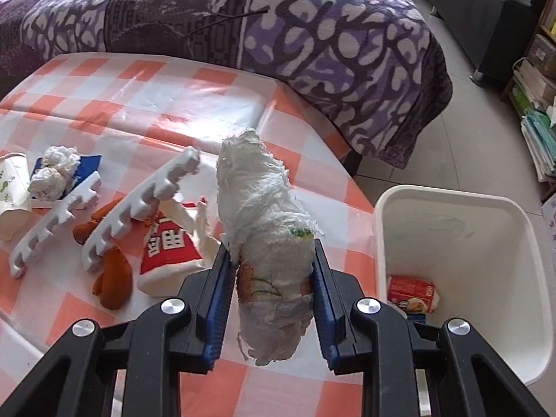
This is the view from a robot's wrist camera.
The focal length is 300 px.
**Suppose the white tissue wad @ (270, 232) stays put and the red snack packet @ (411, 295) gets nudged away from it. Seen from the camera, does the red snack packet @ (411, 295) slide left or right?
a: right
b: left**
a: right

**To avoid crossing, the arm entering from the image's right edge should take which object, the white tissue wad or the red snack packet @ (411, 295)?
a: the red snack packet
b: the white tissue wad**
a: the red snack packet

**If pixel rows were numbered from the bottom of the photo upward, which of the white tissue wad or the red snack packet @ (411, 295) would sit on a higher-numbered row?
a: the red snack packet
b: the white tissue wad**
b: the white tissue wad

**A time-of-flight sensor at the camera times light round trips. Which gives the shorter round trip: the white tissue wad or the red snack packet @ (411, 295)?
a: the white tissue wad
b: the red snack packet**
a: the white tissue wad

